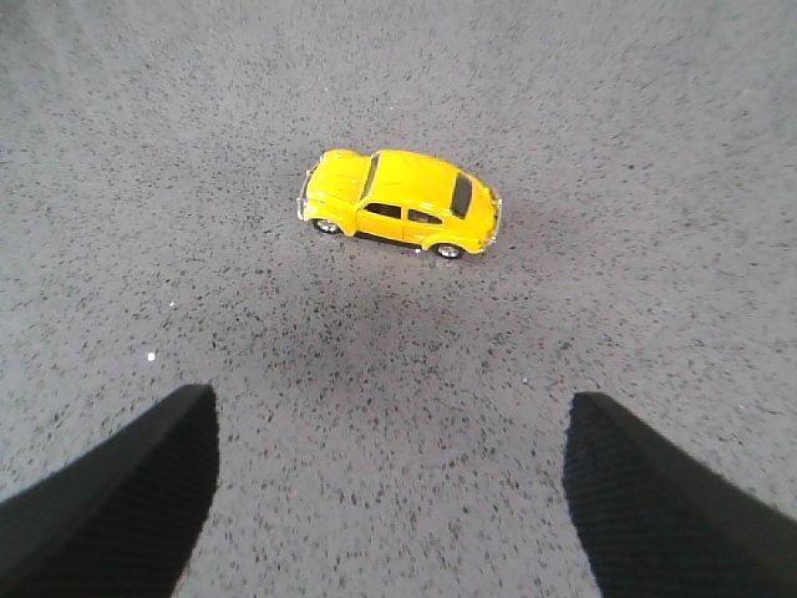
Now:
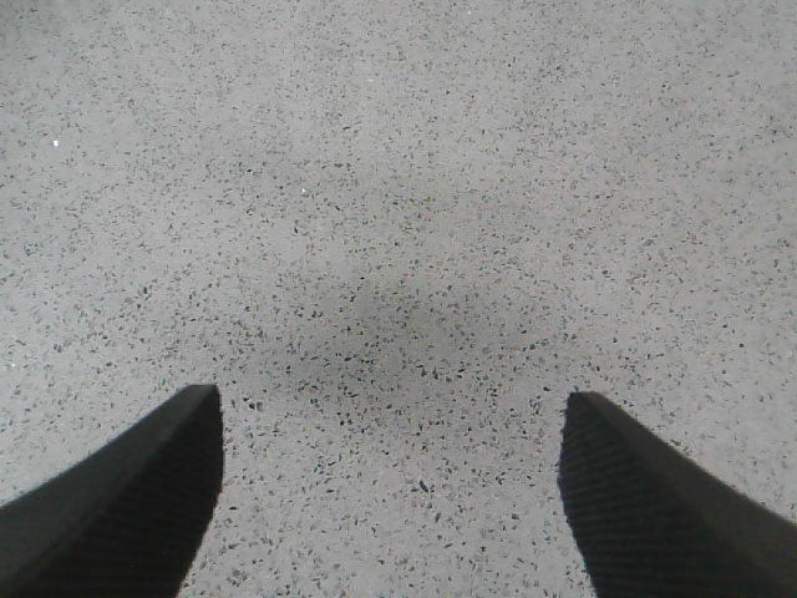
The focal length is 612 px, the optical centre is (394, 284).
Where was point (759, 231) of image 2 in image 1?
[673, 329]
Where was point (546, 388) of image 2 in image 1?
[464, 505]
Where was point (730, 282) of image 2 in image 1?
[645, 384]
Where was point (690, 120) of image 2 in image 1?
[606, 214]
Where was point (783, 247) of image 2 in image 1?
[697, 345]
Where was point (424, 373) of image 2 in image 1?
[341, 495]
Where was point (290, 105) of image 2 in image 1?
[210, 209]
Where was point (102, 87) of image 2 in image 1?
[18, 197]
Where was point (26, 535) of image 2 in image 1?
on the gripper
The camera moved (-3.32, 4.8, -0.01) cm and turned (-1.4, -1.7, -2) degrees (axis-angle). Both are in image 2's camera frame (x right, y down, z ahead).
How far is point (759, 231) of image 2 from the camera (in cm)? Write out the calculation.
In image 1: (673, 329)
Lens distortion: small
Corrected for the turn = (673, 329) rotated by (1.4, 1.7, 2) degrees = (693, 325)
Disparity in y = 325 - 231 = 94 px
Pixels from centre = 325 - 284 = 41 px
Depth = (focal length × move down - pixels from centre × move ahead) / disparity = (612 × 4.8 - 41 × (-0.01)) / 94 = (2937.6 - (-0.41)) / 94 = 2938.01 / 94 = 31.3 cm
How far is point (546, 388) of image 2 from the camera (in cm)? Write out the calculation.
In image 1: (464, 505)
Lens distortion: small
Corrected for the turn = (464, 505) rotated by (1.4, 1.7, 2) degrees = (474, 492)
Disparity in y = 492 - 388 = 104 px
Pixels from centre = 492 - 284 = 208 px
Depth = (focal length × move down - pixels from centre × move ahead) / disparity = (612 × 4.8 - 208 × (-0.01)) / 104 = (2937.6 - (-2.08)) / 104 = 2939.68 / 104 = 28.3 cm
